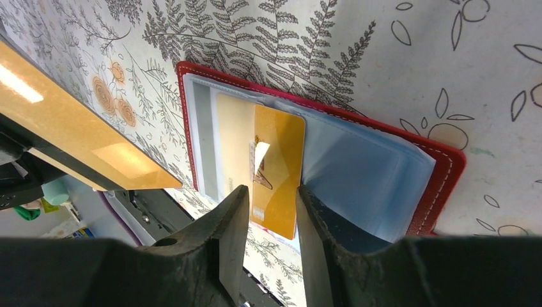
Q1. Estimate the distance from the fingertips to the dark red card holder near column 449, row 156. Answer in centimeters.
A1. Roughly 8.3 cm

